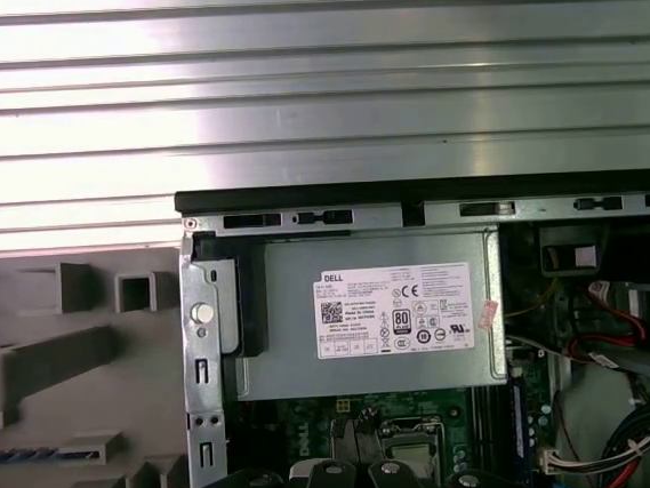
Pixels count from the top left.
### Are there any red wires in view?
Yes, there are red wires on the right side of the photo.

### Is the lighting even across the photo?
No, the ridged metal at the upper left is very bright while the lower right is much darker.

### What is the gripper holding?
The gripper doesn't appear to be holding anything.

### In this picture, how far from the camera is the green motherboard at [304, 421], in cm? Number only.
35.4

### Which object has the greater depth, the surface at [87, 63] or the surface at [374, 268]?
surface at [87, 63]

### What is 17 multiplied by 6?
It is 102.

